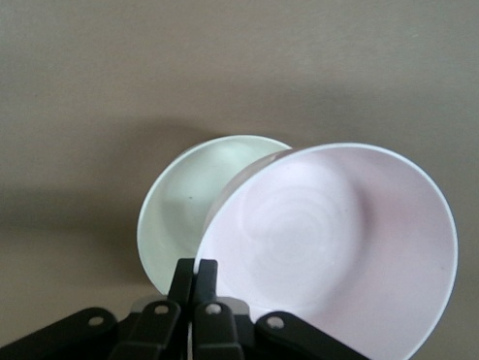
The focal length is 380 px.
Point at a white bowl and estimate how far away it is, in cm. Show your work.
Location: (179, 199)
Opposite edges: (141, 259), (247, 135)
Apparent size = sqrt((247 - 141)^2 + (259 - 135)^2) = 163 px
Physical size: about 9.7 cm
Distance = focal length * physical size / apparent size = 380 * 9.7 / 163 = 22.6 cm
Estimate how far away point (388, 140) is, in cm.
27.6
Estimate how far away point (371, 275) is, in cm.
19.1
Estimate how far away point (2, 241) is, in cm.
24.1
